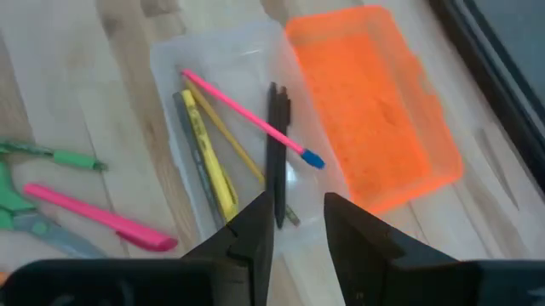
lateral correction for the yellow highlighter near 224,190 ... left
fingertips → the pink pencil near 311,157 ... 15.2 cm
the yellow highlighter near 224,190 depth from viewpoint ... 25.3 cm
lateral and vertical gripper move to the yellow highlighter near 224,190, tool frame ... left: 5.5 cm, down: 6.3 cm
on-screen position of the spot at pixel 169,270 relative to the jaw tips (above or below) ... below
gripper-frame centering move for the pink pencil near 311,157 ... right: 2.4 cm, down: 3.6 cm
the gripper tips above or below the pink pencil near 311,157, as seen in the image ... below
